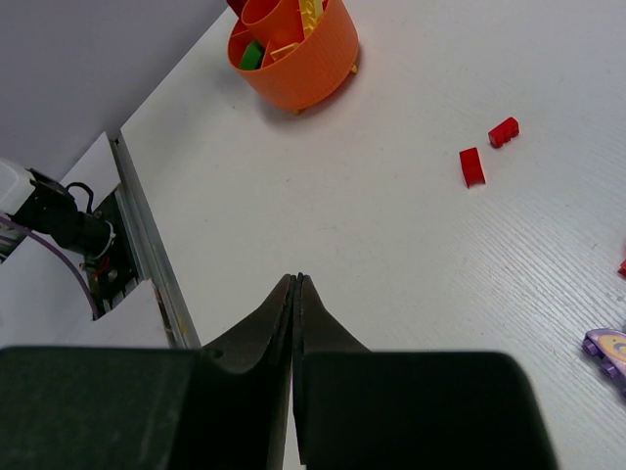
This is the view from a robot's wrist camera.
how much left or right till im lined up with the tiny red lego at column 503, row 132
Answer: Close to 175 mm to the right.
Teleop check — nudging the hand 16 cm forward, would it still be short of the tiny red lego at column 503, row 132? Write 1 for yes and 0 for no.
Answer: 1
